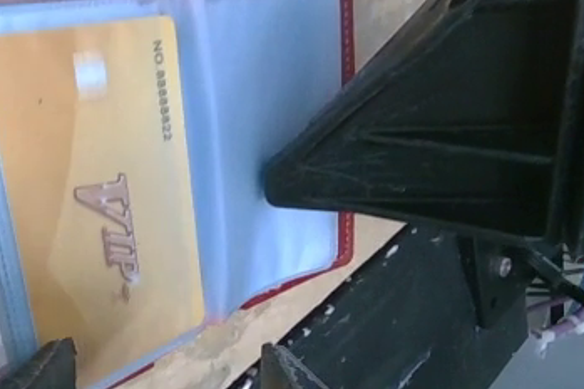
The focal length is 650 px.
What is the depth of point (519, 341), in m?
0.366
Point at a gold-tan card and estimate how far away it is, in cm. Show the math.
Position in the image: (84, 98)
Endpoints: (75, 28), (118, 369)
Apparent span = √((118 - 75)² + (369 - 28)²) = 344 px
Actual span ≈ 8.7 cm
Distance from the camera = focal length × actual span / apparent span = 650 × 8.7 / 344 = 16.4 cm
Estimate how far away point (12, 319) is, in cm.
15.4
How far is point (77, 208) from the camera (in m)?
0.158
